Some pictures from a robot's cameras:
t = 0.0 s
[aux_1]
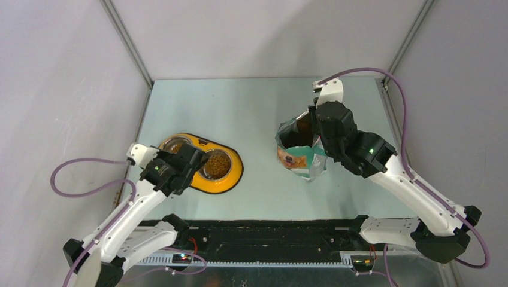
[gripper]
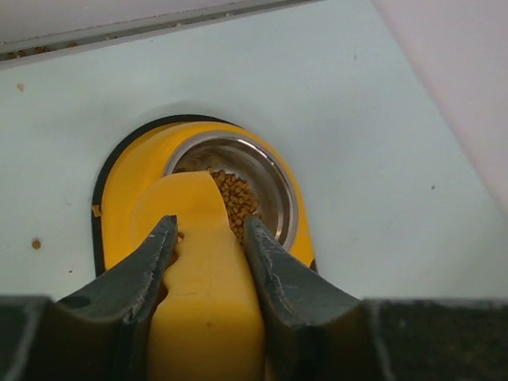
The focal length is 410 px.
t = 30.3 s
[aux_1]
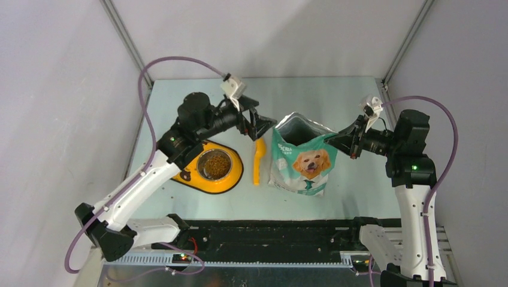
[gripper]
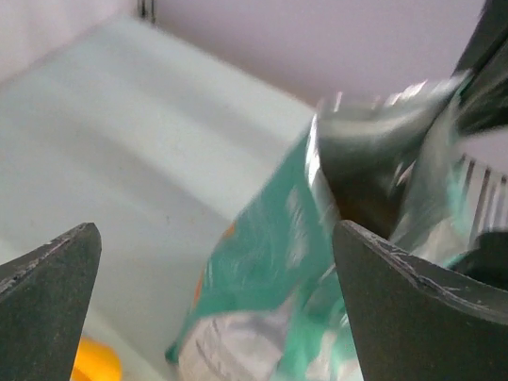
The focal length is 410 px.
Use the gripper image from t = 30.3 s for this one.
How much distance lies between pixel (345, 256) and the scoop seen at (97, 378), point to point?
14.0 inches
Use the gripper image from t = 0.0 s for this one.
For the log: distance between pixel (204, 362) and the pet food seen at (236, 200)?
12.4 inches
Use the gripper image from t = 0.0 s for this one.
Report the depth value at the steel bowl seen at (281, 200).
15.4 inches
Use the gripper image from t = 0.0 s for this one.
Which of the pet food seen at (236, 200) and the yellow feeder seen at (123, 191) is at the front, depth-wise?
The yellow feeder
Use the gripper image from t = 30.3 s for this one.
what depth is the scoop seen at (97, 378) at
15.5 inches
